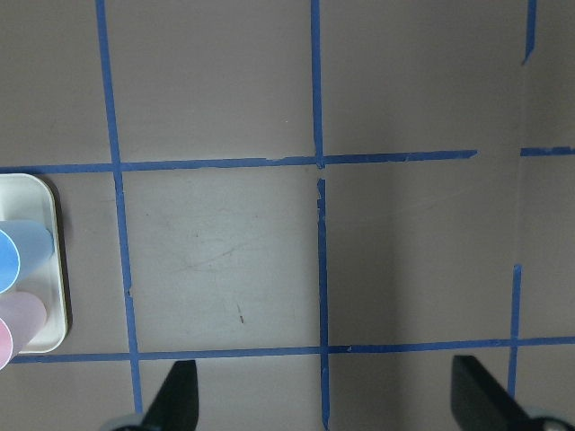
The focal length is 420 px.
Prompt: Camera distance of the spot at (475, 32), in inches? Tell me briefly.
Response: The spot at (475, 32) lies at roughly 18.5 inches from the camera.

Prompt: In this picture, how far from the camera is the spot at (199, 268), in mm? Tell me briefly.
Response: The spot at (199, 268) lies at roughly 513 millimetres from the camera.

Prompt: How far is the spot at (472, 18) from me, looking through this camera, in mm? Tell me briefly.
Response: In this image, the depth of the spot at (472, 18) is roughly 468 millimetres.

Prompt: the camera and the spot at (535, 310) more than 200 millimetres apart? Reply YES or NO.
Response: YES

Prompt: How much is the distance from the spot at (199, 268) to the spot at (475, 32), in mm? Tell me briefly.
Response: The spot at (475, 32) lies at a distance from the spot at (199, 268) of about 425 millimetres.

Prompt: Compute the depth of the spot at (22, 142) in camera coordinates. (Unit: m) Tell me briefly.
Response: The spot at (22, 142) lies at roughly 0.488 metres from the camera.

